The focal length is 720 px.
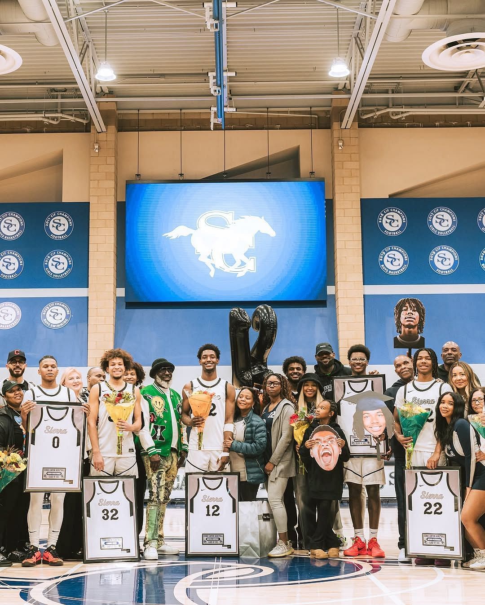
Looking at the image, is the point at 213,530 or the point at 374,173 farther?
the point at 374,173

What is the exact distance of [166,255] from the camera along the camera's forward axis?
40.7 ft

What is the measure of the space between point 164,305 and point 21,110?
4.43 meters

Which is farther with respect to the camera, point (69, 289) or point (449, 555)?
point (69, 289)

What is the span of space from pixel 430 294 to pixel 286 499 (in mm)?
6738

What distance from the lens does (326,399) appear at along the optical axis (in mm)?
6895

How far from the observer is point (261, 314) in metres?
10.1

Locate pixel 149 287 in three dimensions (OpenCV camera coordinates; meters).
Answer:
(-1.60, -0.26, 12.34)

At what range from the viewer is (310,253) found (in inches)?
488

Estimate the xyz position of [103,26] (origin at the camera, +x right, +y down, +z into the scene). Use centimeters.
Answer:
(-207, -411, 1067)

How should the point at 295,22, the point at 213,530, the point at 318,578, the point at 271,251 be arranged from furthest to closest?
the point at 271,251 > the point at 295,22 > the point at 213,530 > the point at 318,578

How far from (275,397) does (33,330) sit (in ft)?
22.3

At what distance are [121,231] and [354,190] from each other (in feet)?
13.7

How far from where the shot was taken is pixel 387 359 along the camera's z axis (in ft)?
39.4

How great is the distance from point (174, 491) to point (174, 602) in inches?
265

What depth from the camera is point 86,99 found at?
11.4 m

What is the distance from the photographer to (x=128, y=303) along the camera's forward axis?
12375 mm

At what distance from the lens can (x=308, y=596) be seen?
4.52 metres

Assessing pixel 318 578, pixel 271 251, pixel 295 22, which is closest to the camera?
pixel 318 578

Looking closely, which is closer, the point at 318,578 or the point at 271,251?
the point at 318,578

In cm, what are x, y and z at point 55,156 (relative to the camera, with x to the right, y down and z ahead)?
(-340, -264, 1301)

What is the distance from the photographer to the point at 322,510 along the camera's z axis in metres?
6.00

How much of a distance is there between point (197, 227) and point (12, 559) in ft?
24.7
